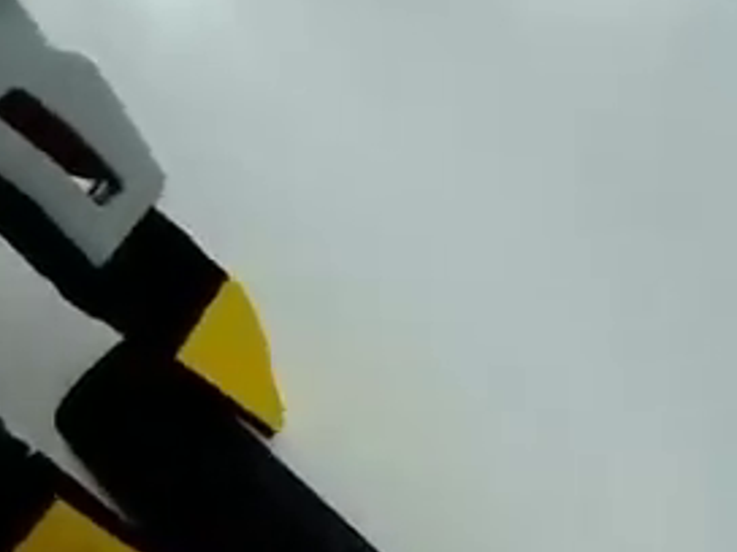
The distance between the lens and the surface at (226, 20) is 0.239 m.
From the lens, the surface at (264, 488) is about 0.134 m away.
The z-distance from the camera to the surface at (304, 171) is 0.191 m.
